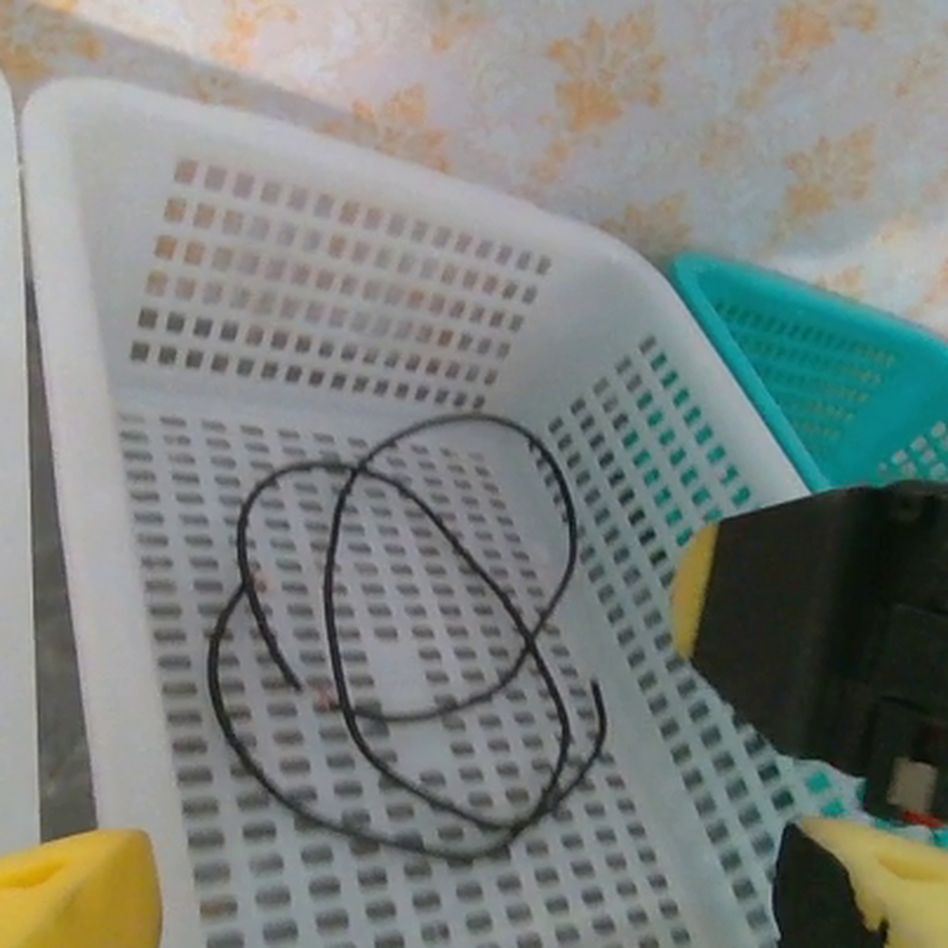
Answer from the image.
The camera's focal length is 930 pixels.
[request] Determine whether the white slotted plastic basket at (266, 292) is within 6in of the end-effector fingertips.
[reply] Nope
